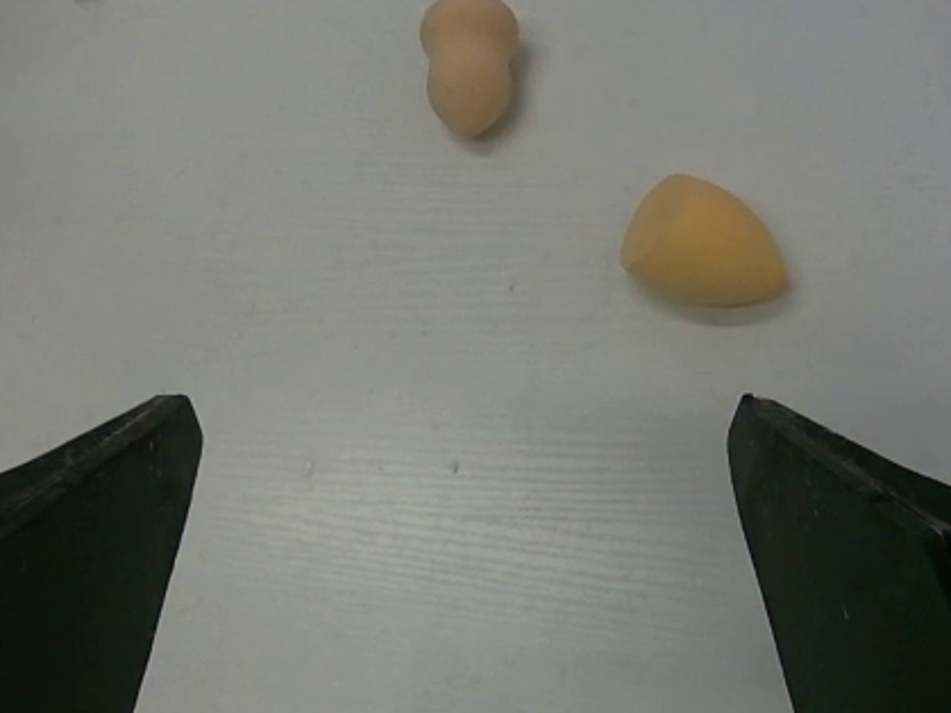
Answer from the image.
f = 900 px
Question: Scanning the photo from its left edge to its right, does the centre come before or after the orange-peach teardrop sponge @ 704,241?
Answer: before

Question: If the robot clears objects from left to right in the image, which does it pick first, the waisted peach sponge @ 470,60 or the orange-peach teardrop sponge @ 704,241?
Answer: the waisted peach sponge

